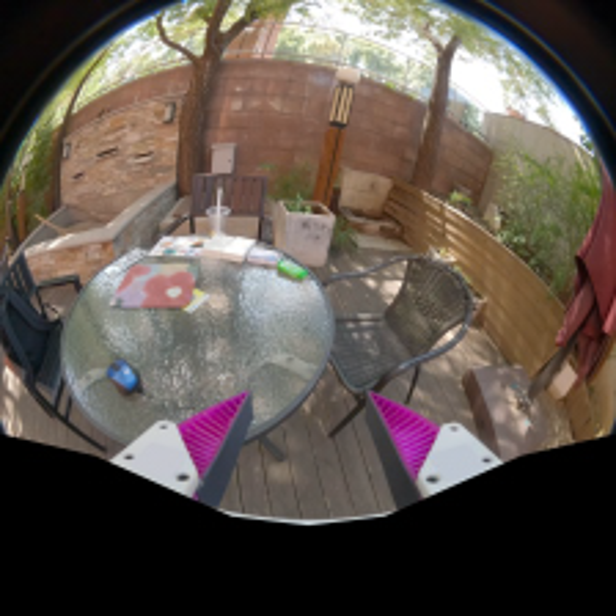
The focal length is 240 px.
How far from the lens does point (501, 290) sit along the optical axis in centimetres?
175.9

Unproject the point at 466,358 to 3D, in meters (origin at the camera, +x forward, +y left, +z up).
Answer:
(1.642, -1.303, -0.426)

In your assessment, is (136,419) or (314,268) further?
(314,268)

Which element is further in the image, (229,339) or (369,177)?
(369,177)

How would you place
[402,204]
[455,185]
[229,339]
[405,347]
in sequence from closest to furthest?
[229,339]
[405,347]
[402,204]
[455,185]

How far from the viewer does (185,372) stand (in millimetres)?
413

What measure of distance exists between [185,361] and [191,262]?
382 mm

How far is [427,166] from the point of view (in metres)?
2.70

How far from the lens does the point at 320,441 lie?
1.02m

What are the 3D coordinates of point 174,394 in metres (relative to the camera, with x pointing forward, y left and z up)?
(0.371, 0.246, -0.161)

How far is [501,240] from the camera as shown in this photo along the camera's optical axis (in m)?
2.03

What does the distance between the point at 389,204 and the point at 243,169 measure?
2.35 m

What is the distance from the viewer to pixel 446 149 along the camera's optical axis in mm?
3146

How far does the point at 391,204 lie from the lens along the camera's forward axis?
343.7cm

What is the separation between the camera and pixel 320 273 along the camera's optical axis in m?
2.19

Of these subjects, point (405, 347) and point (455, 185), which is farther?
point (455, 185)

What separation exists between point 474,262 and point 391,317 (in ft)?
5.64

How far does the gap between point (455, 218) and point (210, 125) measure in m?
3.43

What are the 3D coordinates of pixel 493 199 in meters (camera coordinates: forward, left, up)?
(3.562, -3.986, 2.321)

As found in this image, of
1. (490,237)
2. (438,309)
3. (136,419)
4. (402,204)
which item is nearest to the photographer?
(136,419)

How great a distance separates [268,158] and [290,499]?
3731 mm

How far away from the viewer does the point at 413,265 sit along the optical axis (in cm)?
106.4

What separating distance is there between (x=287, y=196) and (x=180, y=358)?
3222mm
